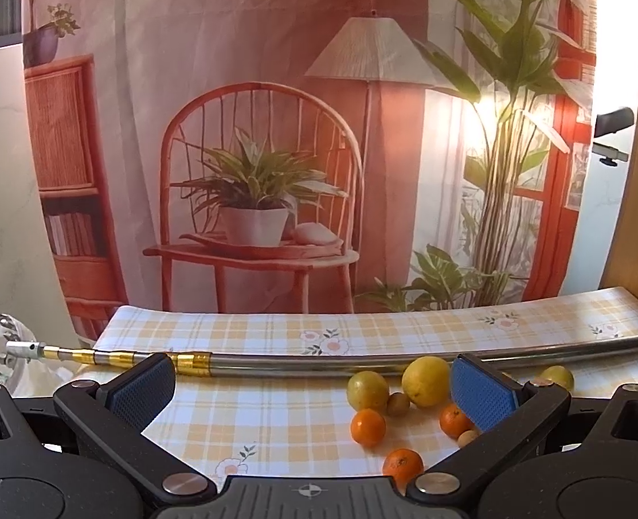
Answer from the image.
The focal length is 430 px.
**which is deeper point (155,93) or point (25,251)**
The farther one is point (25,251).

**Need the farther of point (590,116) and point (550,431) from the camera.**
The farther one is point (590,116).

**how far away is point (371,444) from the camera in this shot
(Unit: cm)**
39.8cm from the camera.

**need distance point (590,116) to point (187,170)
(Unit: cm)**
Somewhere around 85.0cm.

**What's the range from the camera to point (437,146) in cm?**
79.2cm from the camera.

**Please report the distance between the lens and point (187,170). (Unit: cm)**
Roughly 82.0cm from the viewpoint.

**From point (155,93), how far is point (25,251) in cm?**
Just about 68.2cm.

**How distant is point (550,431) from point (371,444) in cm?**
35.3cm or so.

